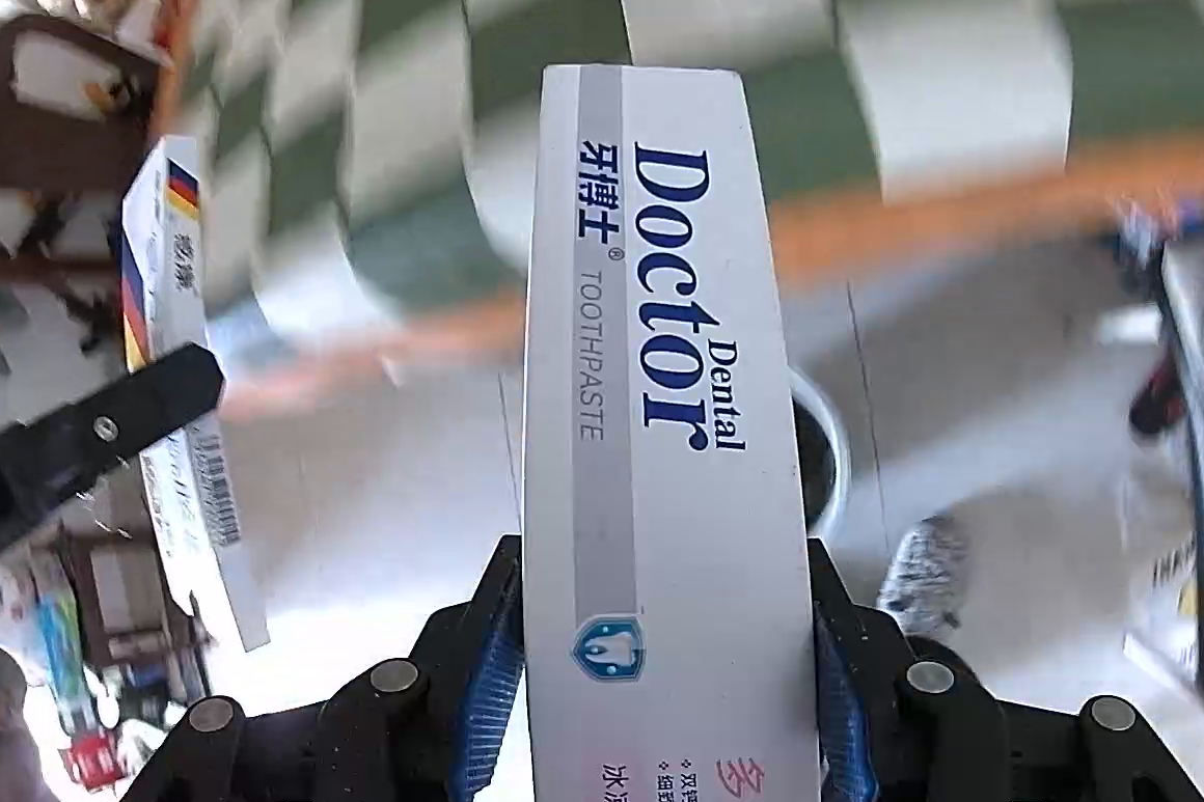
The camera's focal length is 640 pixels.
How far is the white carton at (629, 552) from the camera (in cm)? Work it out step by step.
Actual size ≈ 4.6 cm
Opposite edges: (525, 558), (804, 543)
Size in the image = √((804 - 525)² + (558 - 543)²) = 279 px
Depth = focal length · actual size / size in the image = 640 · 4.6 / 279 = 10.6 cm
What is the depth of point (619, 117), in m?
0.130
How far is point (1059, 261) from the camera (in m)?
0.778
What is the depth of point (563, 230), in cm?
11.7
